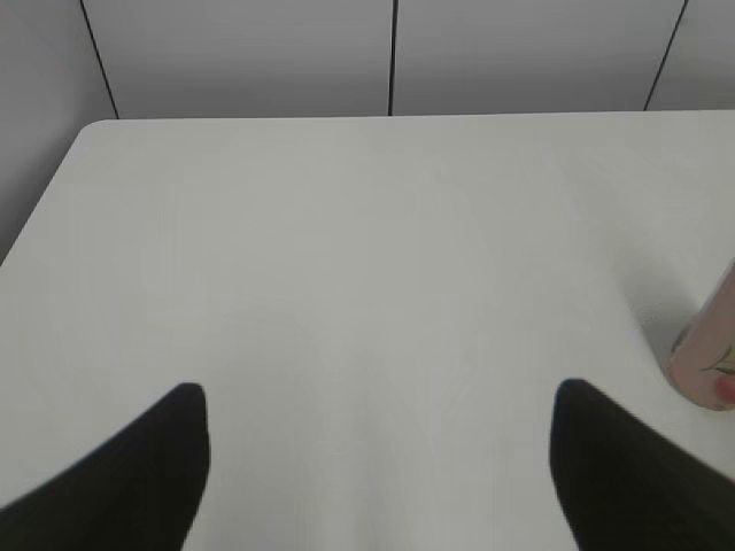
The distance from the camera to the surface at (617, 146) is 59.2 cm.
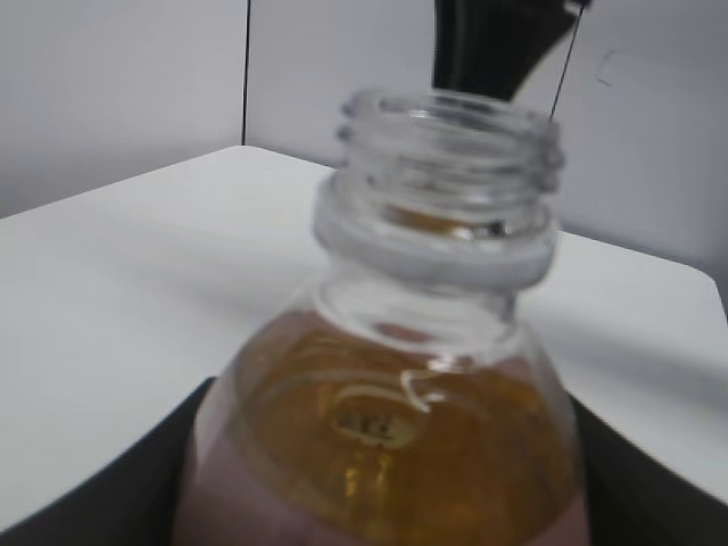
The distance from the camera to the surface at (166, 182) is 50.4 cm.
